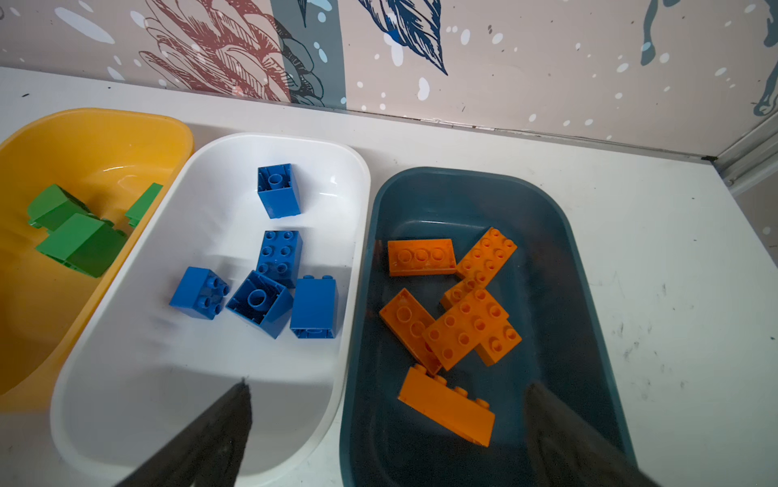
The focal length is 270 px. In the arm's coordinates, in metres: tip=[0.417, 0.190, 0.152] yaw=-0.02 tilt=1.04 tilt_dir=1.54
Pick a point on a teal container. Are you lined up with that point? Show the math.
Teal container: pixel (398, 450)
Spot straight below the gripper: (381, 413)
Error right in the picture ≈ 0.012 m
Error up in the picture ≈ -0.023 m
Picture right, in the arm's axes = (cos(yaw), sin(yaw)) = (cos(-0.02), sin(-0.02)) = (1.000, -0.020)
Picture up, in the arm's axes = (-sin(yaw), cos(yaw)) = (0.020, 1.000)
Move = error right × picture right + error up × picture up = 0.012 × (1.000, -0.020) + (-0.023) × (0.020, 1.000) = (0.012, -0.023) m
Target = tip + move = (0.417, 0.190) + (0.012, -0.023) = (0.429, 0.167) m
Distance to move = √(0.012² + (-0.023)²) = 0.026 m
Lined up (within 0.02 m)? 0.026 ≥ 0.02, so no
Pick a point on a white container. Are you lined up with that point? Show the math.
White container: pixel (152, 364)
Spot straight below the gripper: (381, 413)
Error right in the picture ≈ -0.177 m
Error up in the picture ≈ 0.030 m
Picture right, in the arm's axes = (cos(yaw), sin(yaw)) = (cos(-0.02), sin(-0.02)) = (1.000, -0.020)
Picture up, in the arm's axes = (-sin(yaw), cos(yaw)) = (0.020, 1.000)
Move = error right × picture right + error up × picture up = -0.177 × (1.000, -0.020) + 0.030 × (0.020, 1.000) = (-0.176, 0.034) m
Target = tip + move = (0.417, 0.190) + (-0.176, 0.034) = (0.241, 0.224) m
Distance to move = √((-0.176)² + 0.034²) = 0.179 m
Lined up (within 0.02 m)? 0.179 ≥ 0.02, so no
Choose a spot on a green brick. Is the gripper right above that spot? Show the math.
Green brick: pixel (85, 244)
Spot straight below the gripper: (381, 413)
Error right in the picture ≈ -0.253 m
Error up in the picture ≈ 0.115 m
Picture right, in the arm's axes = (cos(yaw), sin(yaw)) = (cos(-0.02), sin(-0.02)) = (1.000, -0.020)
Picture up, in the arm's axes = (-sin(yaw), cos(yaw)) = (0.020, 1.000)
Move = error right × picture right + error up × picture up = -0.253 × (1.000, -0.020) + 0.115 × (0.020, 1.000) = (-0.251, 0.120) m
Target = tip + move = (0.417, 0.190) + (-0.251, 0.120) = (0.166, 0.310) m
Distance to move = √((-0.251)² + 0.120²) = 0.278 m
Lined up (within 0.02 m)? 0.278 ≥ 0.02, so no
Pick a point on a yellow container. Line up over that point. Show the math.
Yellow container: pixel (101, 153)
Spot straight below the gripper: (381, 413)
Error right in the picture ≈ -0.305 m
Error up in the picture ≈ 0.226 m
Picture right, in the arm's axes = (cos(yaw), sin(yaw)) = (cos(-0.02), sin(-0.02)) = (1.000, -0.020)
Picture up, in the arm's axes = (-sin(yaw), cos(yaw)) = (0.020, 1.000)
Move = error right × picture right + error up × picture up = -0.305 × (1.000, -0.020) + 0.226 × (0.020, 1.000) = (-0.300, 0.232) m
Target = tip + move = (0.417, 0.190) + (-0.300, 0.232) = (0.117, 0.422) m
Distance to move = √((-0.300)² + 0.232²) = 0.379 m
Lined up before the move (within 0.02 m)? 0.379 ≥ 0.02, so no
